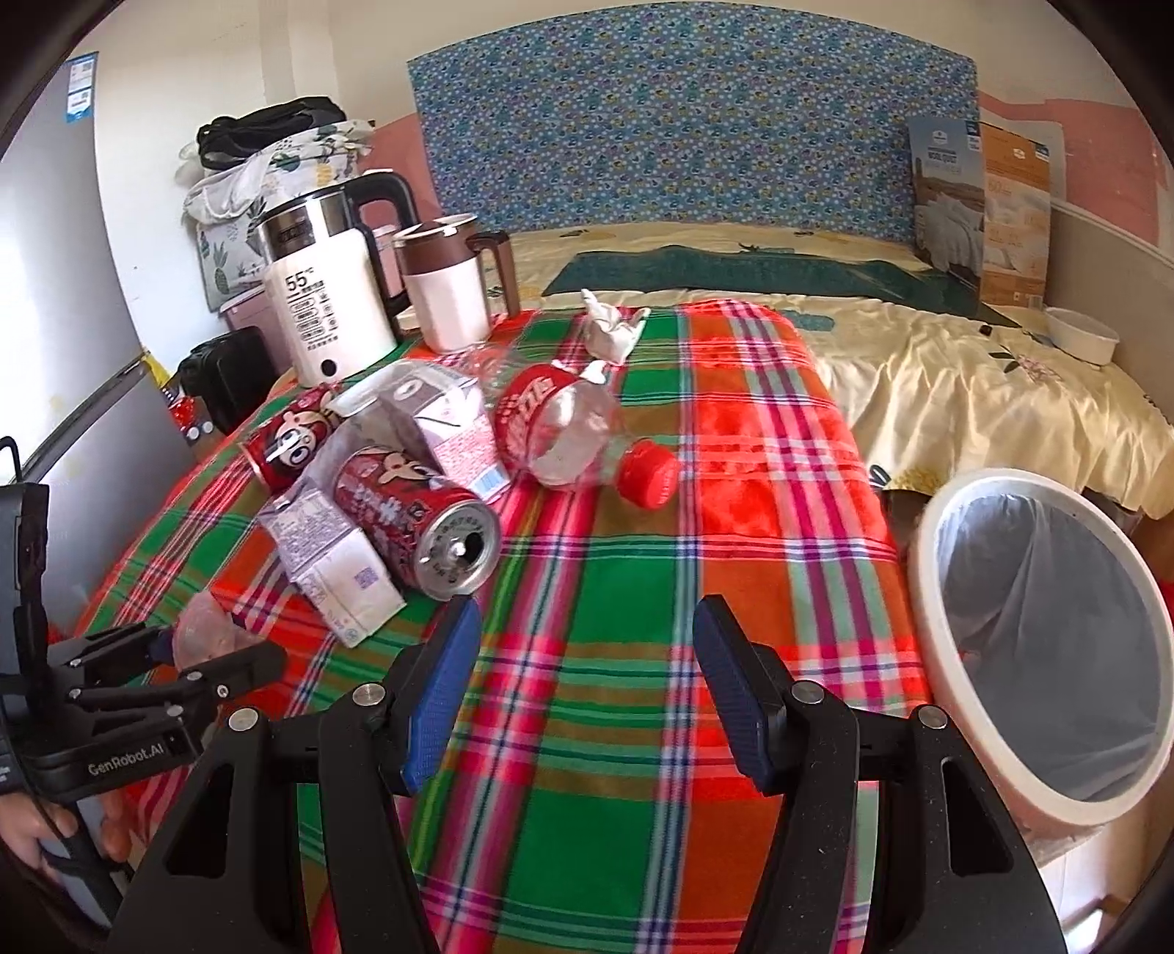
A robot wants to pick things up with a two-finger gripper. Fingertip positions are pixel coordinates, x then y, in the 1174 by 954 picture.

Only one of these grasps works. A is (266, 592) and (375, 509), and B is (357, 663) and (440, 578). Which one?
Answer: A

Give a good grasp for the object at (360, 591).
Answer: [[282, 590], [369, 522]]

